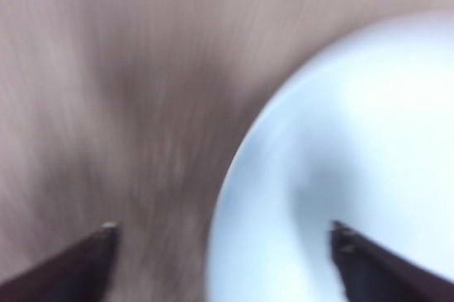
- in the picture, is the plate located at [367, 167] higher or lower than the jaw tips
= higher
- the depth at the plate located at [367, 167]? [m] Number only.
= 0.188
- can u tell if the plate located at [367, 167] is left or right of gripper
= right
